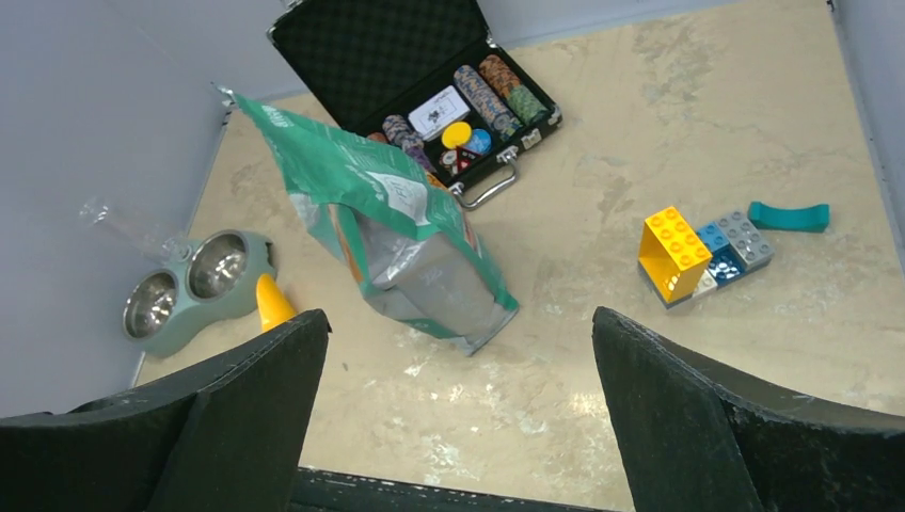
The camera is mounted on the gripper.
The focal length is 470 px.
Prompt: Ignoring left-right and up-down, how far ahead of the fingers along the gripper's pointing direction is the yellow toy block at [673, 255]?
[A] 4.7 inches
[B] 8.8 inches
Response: B

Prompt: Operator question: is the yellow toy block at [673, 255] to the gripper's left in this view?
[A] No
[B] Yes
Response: A

